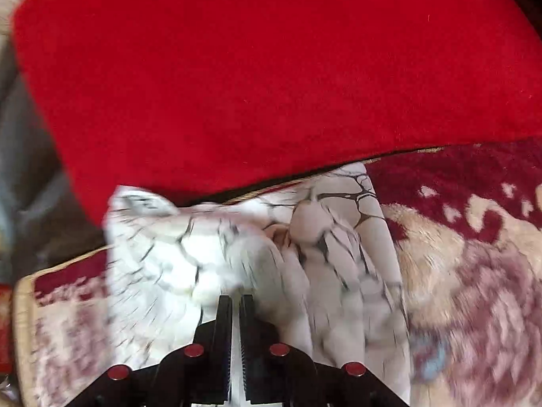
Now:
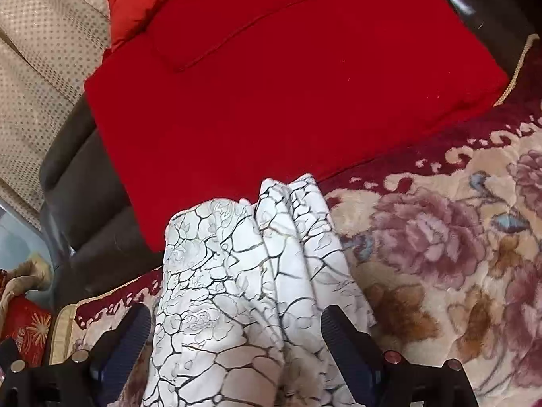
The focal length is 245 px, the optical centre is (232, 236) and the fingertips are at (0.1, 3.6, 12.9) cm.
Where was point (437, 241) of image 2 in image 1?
[508, 344]
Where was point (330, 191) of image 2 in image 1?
[387, 205]
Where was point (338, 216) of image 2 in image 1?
[403, 272]
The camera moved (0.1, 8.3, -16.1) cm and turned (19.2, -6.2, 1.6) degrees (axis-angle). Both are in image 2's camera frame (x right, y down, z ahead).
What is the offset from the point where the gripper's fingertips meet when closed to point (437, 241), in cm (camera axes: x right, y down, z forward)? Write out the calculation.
Match in image 1: (508, 344)
Lens distortion: too large to triangulate
Depth by eye ≈ 17.9 cm
Right of the camera ≈ 20.3 cm
Down from the camera ≈ 0.4 cm
From the fingertips = (right, down, depth) - fingertips = (20.3, 0.4, 17.9) - (0.1, 3.6, 12.9) = (20.2, -3.2, 5.0) cm
If I closed now, would that point be between the fingertips? no
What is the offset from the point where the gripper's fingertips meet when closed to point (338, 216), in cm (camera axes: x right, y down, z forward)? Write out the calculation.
Match in image 1: (403, 272)
Lens distortion: large, but it has little effect on this depth
Without the rotation = (403, 272) rotated by (-19.2, 6.2, -1.6) degrees = (473, 366)
Disparity in y = 366 - 216 = 150 px
Pixels from centre = 366 - 236 = 130 px
Depth = (focal length · move down - pixels from centre · move ahead) / disparity = (245 · 8.3 - 130 · (-16.1)) / 150 = (2033.5 - (-2093)) / 150 = 4126.5 / 150 = 27.5 cm
Right of the camera ≈ 12.9 cm
Down from the camera ≈ -2.4 cm
From the fingertips = (right, down, depth) - fingertips = (12.9, -2.4, 27.5) - (0.1, 3.6, 12.9) = (12.8, -6.0, 14.6) cm
If I closed now, would that point be between the fingertips? no
